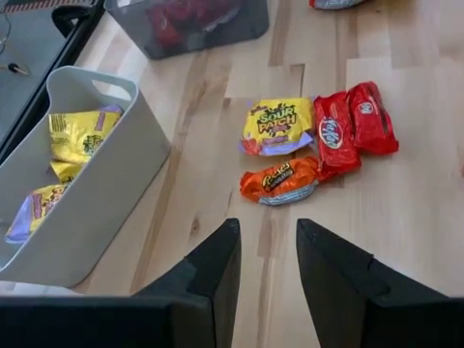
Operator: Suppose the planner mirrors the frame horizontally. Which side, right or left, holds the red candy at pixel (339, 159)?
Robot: left
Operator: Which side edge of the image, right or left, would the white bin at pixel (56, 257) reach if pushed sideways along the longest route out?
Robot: right
